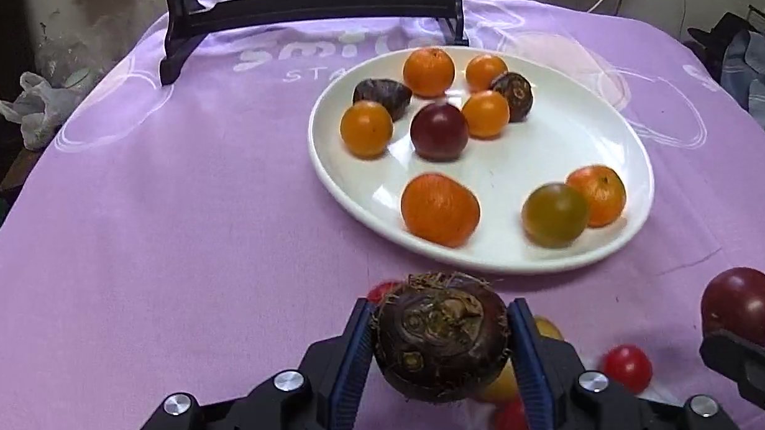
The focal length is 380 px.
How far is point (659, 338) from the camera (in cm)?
20.2
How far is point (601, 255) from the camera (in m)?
0.194
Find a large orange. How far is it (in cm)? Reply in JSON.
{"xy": [439, 211], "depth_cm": 19.9}
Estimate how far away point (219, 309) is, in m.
0.184
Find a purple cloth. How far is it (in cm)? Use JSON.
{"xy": [173, 247], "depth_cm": 20.3}
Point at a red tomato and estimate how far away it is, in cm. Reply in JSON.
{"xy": [626, 363], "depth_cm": 16.7}
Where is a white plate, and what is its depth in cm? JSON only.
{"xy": [570, 130], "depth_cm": 32.1}
